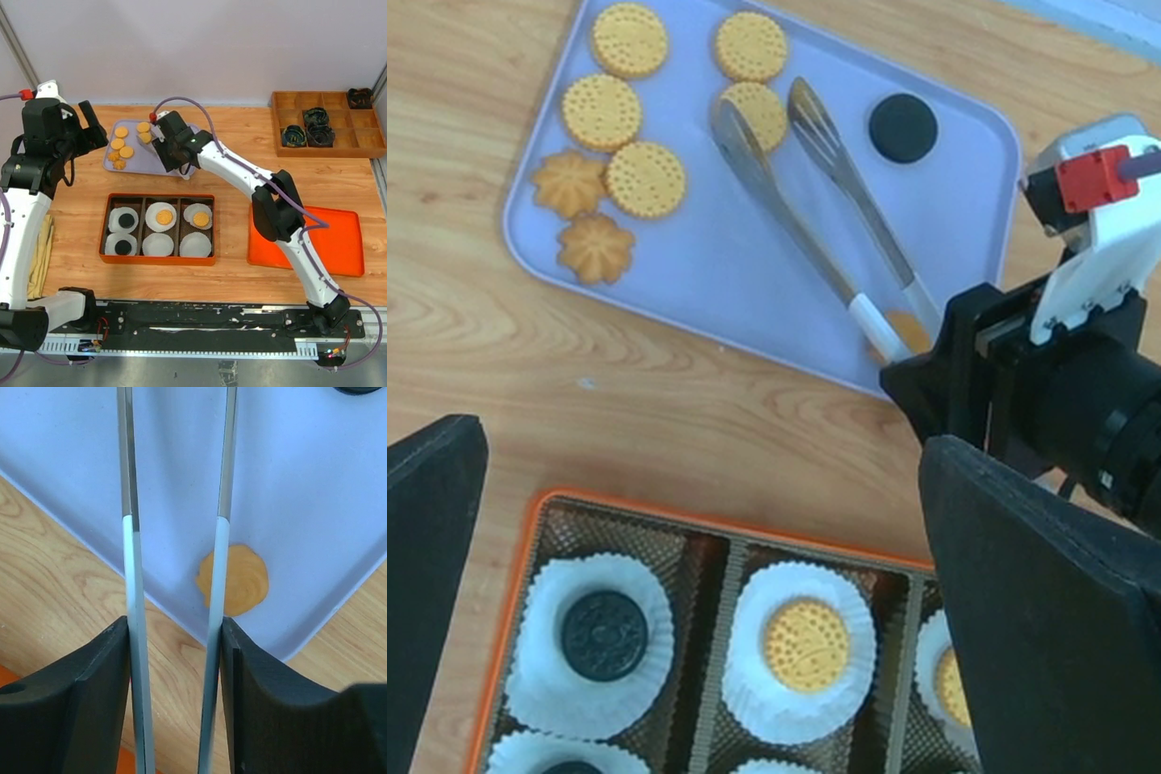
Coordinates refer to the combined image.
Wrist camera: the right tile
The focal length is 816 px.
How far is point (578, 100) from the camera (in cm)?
47.7
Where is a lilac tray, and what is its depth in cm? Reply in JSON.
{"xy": [721, 268], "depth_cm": 49.1}
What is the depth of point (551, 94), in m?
0.477
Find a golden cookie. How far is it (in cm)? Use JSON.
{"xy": [760, 102], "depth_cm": 51.3}
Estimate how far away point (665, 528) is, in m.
0.433
